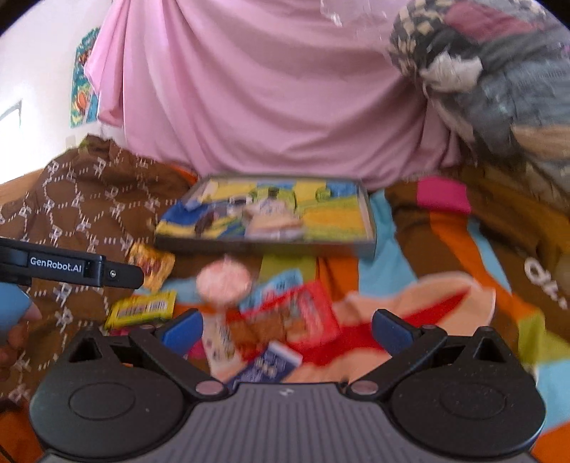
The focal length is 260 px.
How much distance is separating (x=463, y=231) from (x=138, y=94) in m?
0.79

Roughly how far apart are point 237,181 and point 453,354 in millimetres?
581

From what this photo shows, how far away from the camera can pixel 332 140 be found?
552 mm

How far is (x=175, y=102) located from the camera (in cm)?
52.6

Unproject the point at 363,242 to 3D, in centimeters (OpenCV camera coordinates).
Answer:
(10.5, -0.6, 35.6)

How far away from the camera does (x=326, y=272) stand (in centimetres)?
36.6

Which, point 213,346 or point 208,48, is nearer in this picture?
point 213,346

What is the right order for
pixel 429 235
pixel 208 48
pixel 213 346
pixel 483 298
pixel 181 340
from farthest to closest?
pixel 208 48 > pixel 429 235 > pixel 213 346 > pixel 483 298 > pixel 181 340

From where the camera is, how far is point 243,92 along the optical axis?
53.6 centimetres

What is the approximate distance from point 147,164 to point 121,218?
0.569ft

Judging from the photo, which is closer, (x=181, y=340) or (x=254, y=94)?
(x=181, y=340)

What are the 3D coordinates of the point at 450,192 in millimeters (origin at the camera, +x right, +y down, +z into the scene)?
(257, -86, 354)

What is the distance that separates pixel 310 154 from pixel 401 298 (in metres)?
0.39

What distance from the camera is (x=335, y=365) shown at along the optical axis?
25.3 cm

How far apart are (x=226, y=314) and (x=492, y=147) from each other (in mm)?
495

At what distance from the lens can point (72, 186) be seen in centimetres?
40.0

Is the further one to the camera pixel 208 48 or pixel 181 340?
pixel 208 48

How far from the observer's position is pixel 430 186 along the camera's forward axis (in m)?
0.38

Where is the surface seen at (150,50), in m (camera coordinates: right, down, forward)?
(-0.351, -0.508, 0.473)

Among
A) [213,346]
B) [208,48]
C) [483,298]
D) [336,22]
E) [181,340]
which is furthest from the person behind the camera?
[208,48]

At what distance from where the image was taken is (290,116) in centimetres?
54.2

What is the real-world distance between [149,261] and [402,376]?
40.2 cm

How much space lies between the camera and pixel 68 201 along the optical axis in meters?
0.39
